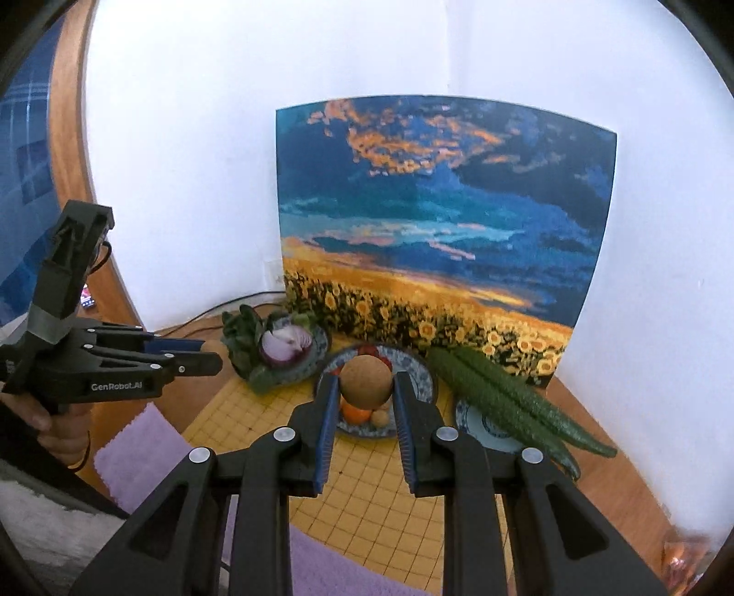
What's the camera-distance offset of pixel <168, 415> beyond pixel <531, 181>? Report lengths in meters.
Answer:
~0.078 metres
Between pixel <519, 157> and pixel <463, 284>, what's the distance? Report lengths in meters.
Answer:
~0.188 metres
Taking 0.3 metres as the threshold, is pixel <225, 193> beyond it from the camera? True or false?
Answer:
true
Estimate the real-world distance between pixel <531, 181> and pixel <168, 415>. Report lengths in meters.
Answer:
~0.616 metres
